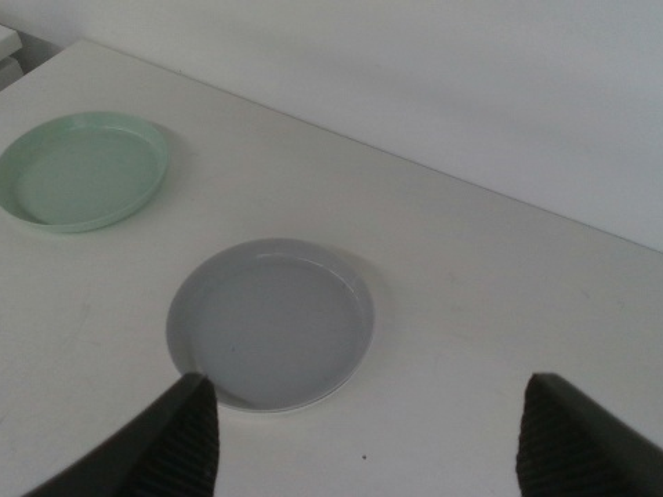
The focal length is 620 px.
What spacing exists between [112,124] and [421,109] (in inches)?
13.97

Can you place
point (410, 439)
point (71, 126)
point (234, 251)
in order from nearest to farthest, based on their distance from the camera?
point (410, 439) < point (234, 251) < point (71, 126)

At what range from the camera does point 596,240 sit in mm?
648

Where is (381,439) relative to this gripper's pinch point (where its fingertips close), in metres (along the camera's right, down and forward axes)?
(0.033, 0.126, 0.396)

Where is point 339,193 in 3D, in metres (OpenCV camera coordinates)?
(0.008, -0.060, 0.682)

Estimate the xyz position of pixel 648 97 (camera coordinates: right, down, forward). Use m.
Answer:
(0.275, -0.131, 0.541)

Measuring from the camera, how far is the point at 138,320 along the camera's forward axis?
1.880ft

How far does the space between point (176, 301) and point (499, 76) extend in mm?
373

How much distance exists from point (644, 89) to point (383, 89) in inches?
10.39

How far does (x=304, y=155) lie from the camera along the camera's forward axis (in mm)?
719

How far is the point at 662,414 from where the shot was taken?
52.9 centimetres

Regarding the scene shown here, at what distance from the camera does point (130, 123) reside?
72.2 centimetres

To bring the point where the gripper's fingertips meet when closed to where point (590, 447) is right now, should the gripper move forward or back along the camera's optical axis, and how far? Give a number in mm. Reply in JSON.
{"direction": "back", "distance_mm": 29}

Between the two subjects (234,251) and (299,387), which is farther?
(234,251)

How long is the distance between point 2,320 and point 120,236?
131 millimetres

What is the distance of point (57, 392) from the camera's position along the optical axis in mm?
531

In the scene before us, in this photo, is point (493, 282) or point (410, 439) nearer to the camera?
point (410, 439)

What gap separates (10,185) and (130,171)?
0.13m

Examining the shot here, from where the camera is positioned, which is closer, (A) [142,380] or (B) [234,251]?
(A) [142,380]

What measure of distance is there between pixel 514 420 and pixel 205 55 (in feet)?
1.89

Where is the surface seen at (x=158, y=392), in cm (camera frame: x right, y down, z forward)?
(-14.5, 12.1, 52.7)

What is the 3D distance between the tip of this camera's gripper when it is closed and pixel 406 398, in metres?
0.43

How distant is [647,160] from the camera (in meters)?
0.58

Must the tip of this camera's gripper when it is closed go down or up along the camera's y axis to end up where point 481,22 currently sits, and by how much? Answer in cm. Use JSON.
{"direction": "up", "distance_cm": 24.0}

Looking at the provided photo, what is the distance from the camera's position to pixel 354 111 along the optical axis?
0.73m

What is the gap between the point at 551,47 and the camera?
22.00 inches

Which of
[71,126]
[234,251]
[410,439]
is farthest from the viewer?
[71,126]
